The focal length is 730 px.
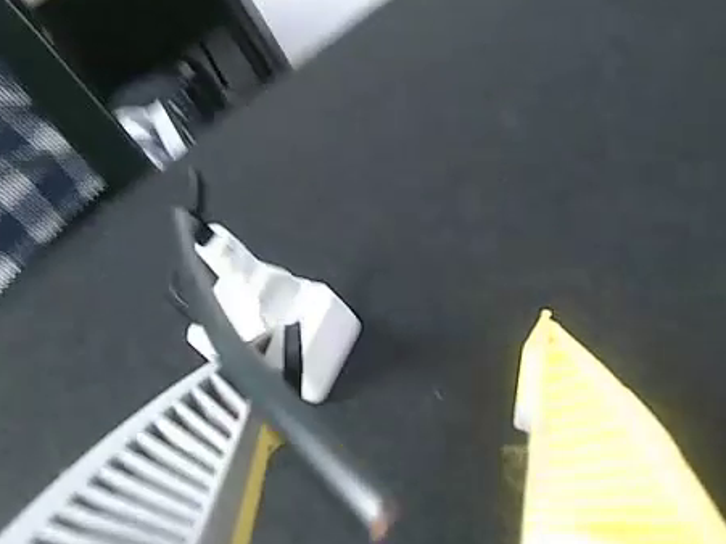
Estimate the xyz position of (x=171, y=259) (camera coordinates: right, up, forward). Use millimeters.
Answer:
(-78, 5, 295)

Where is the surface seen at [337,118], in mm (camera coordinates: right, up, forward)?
(-11, 66, 308)

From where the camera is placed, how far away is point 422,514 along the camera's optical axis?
17.4 centimetres

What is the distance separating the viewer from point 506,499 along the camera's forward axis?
0.553ft

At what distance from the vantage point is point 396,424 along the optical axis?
0.635ft

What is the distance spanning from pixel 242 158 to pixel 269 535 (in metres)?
0.182

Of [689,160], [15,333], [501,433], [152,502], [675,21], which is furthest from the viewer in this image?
[15,333]

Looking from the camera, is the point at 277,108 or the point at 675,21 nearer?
the point at 675,21

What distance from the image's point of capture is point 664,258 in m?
0.194

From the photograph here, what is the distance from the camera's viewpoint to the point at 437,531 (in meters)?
0.170

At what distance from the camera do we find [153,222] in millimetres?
320

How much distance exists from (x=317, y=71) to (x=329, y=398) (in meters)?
0.188

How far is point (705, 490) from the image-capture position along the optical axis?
152 millimetres

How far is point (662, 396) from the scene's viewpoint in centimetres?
16.9

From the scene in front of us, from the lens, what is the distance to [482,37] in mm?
297

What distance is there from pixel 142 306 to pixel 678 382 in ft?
0.633

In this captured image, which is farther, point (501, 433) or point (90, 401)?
point (90, 401)

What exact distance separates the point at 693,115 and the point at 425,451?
0.129 m

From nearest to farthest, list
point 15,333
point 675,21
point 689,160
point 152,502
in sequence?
point 152,502 < point 689,160 < point 675,21 < point 15,333

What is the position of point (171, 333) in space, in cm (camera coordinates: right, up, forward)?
(-6.9, -2.2, 26.3)

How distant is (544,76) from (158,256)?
0.551 feet

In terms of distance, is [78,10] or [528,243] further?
[78,10]

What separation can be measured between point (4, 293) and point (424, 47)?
22.7 cm
